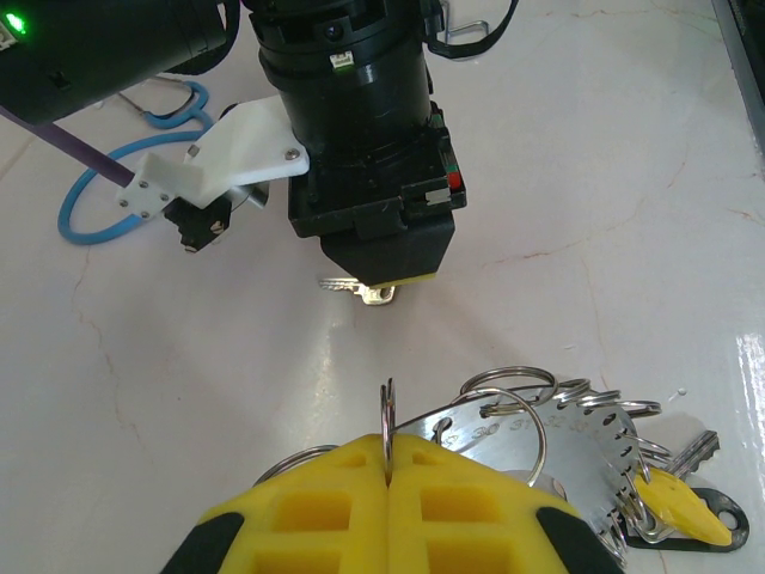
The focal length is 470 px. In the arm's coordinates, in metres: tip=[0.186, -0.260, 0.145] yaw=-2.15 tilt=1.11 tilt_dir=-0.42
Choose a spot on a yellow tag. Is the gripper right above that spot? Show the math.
Yellow tag: pixel (671, 499)
Going straight down, the gripper lands at: (488, 548)
Error right in the picture ≈ 0.068 m
Error up in the picture ≈ 0.009 m
Picture right, in the arm's axes = (cos(yaw), sin(yaw)) = (cos(-2.15), sin(-2.15)) = (-0.547, -0.837)
Picture up, in the arm's axes = (-sin(yaw), cos(yaw)) = (0.837, -0.547)
Move = error right * picture right + error up * picture up = 0.068 * (-0.547, -0.837) + 0.009 * (0.837, -0.547) = (-0.030, -0.062) m
Target = tip + move = (0.186, -0.260) + (-0.030, -0.062) = (0.156, -0.322) m
Length of the move = sqrt((-0.030)^2 + (-0.062)^2) = 0.069 m
Lined up (within 0.02 m)? 0.069 >= 0.02, so no
